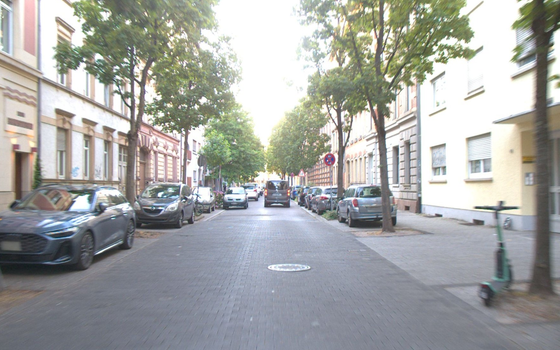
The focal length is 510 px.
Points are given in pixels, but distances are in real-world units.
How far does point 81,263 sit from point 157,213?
8.50m

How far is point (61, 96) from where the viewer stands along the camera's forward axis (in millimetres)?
19540

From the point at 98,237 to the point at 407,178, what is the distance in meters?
19.3

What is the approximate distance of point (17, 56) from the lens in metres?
16.3

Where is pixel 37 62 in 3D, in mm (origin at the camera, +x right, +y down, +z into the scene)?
(-8220, -3640, 17502)

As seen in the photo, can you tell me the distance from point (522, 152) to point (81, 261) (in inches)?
463

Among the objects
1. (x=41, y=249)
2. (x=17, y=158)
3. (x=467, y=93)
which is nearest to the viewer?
(x=41, y=249)

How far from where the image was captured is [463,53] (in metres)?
15.2

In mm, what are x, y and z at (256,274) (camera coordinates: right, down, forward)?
(-379, 1565, 8464)

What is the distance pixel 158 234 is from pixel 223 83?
9651 millimetres

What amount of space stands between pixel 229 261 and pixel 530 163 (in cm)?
931

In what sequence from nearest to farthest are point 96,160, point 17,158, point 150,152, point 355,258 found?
point 355,258, point 17,158, point 96,160, point 150,152

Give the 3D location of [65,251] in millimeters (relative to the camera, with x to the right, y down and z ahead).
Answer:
(-3664, 1239, 8809)

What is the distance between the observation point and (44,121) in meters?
18.0

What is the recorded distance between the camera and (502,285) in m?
6.64

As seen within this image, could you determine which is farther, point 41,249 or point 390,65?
point 390,65

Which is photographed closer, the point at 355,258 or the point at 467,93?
the point at 355,258

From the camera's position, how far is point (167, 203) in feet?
58.9

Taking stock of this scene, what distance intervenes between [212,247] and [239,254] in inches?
56.0

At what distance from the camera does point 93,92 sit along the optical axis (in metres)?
23.1

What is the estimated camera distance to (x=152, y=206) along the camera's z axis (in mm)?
17826

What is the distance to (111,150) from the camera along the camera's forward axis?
25762mm
